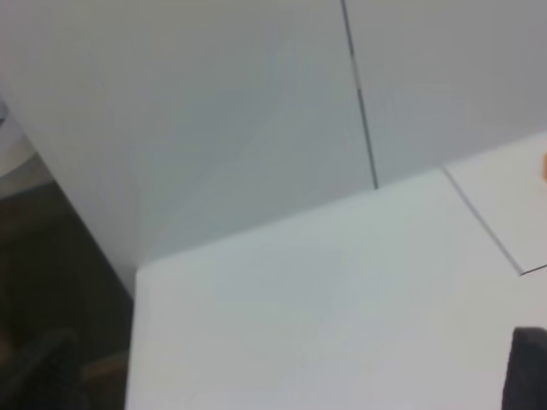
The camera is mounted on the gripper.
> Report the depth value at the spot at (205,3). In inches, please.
25.7 inches, roughly.
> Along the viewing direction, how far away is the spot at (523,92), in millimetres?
Looks like 798 millimetres.
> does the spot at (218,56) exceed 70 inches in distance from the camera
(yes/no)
no
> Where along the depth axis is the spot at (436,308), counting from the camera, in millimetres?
I'd estimate 658 millimetres.
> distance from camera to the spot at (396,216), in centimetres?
Looks like 77.9 centimetres.
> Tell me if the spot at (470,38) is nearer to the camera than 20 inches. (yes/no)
no
